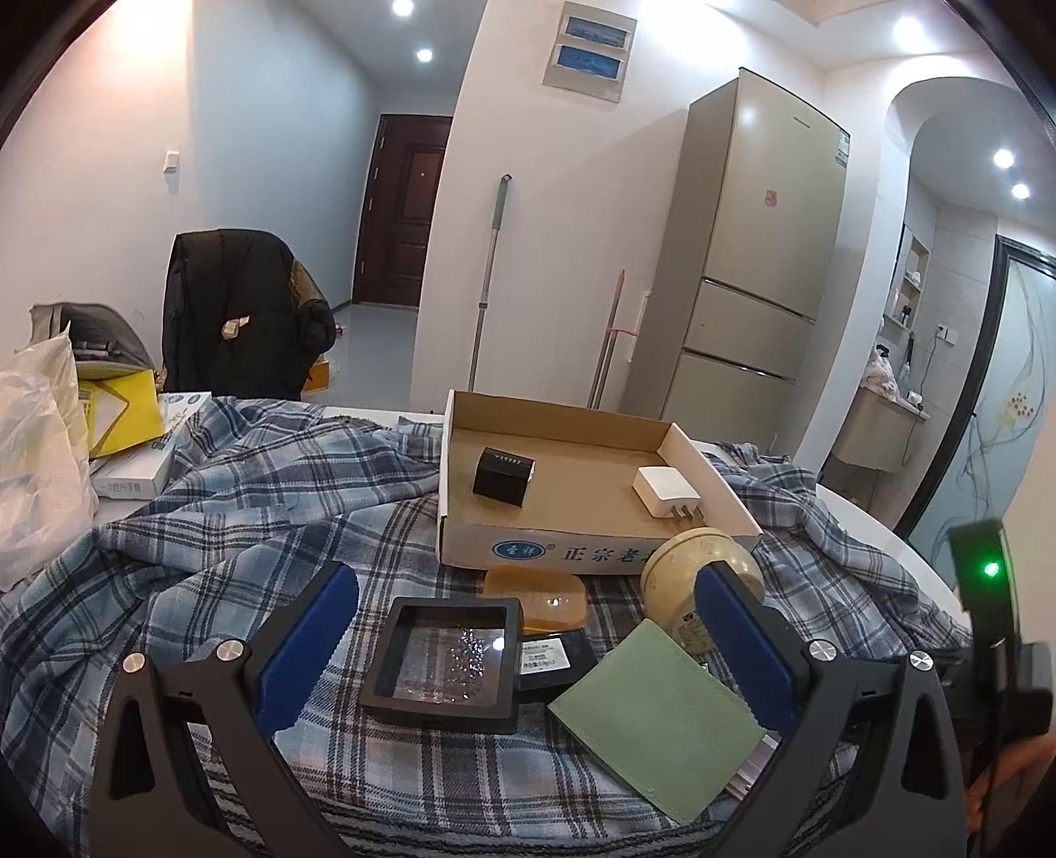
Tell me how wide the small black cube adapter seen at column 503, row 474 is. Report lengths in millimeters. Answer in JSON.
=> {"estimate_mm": 39}
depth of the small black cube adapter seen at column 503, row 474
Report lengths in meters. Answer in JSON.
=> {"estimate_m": 0.300}
